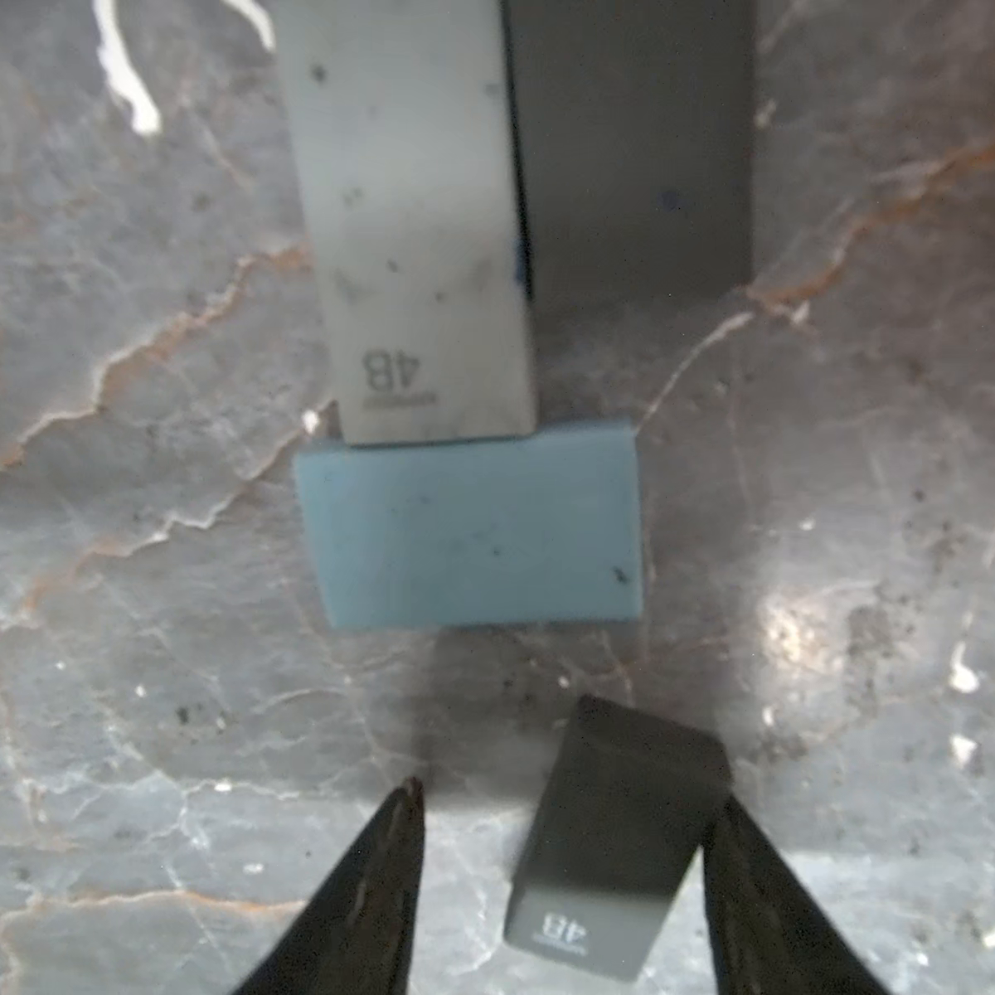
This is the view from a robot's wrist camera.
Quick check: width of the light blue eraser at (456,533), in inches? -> Something like 1.0 inches.
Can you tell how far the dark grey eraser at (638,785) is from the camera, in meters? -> Depth: 0.086 meters.
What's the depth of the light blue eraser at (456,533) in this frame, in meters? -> Maybe 0.076 meters.
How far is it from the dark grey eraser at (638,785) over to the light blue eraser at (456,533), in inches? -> 1.8 inches
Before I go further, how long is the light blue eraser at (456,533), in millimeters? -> 46 millimeters or so.
